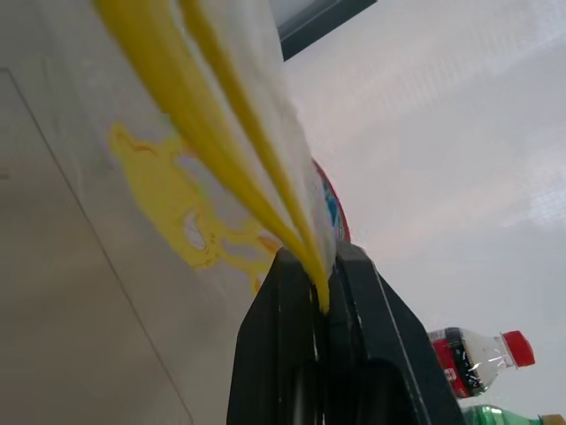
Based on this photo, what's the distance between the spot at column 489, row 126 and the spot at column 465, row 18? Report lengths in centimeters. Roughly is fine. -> About 20 cm.
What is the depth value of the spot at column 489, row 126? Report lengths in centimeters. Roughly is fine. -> About 64 cm.
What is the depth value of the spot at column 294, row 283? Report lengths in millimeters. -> About 70 mm.
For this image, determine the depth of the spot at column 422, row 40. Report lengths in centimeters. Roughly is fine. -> About 66 cm.
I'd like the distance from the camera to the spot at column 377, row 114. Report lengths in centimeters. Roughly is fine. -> About 71 cm.
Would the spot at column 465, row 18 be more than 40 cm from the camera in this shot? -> Yes.
